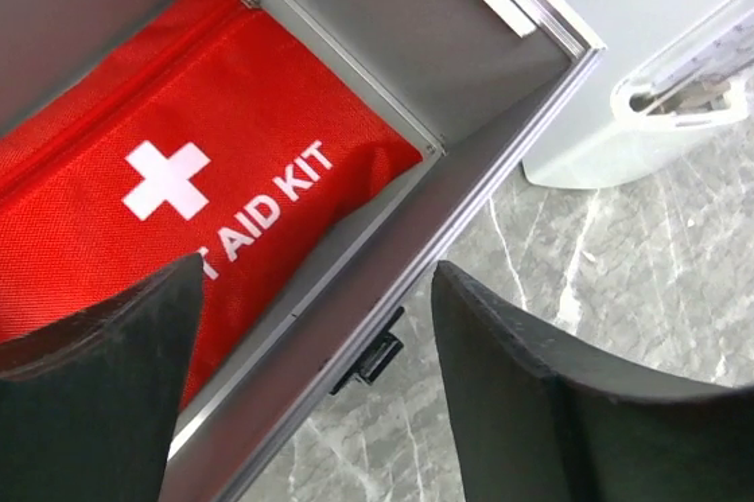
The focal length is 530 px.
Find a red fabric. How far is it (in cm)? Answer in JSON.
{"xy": [30, 234], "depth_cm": 20.3}
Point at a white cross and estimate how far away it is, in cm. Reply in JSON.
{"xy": [167, 176], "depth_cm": 21.7}
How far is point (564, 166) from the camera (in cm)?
27.0
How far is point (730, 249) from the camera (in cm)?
31.7
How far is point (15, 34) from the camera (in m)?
0.19
